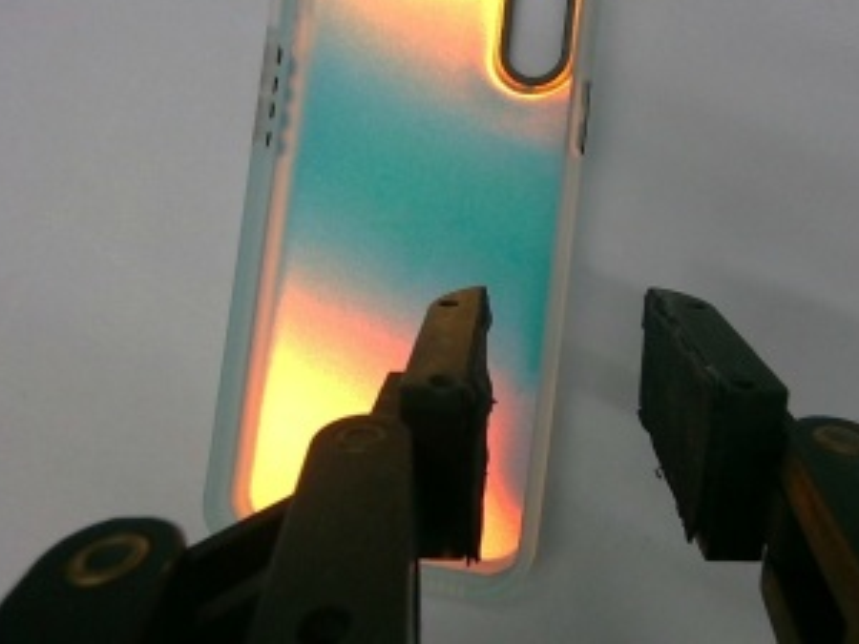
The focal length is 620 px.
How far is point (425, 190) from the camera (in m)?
0.141
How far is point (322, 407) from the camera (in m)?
0.142
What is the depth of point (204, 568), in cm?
6.2
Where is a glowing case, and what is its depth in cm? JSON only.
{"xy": [410, 196], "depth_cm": 14.1}
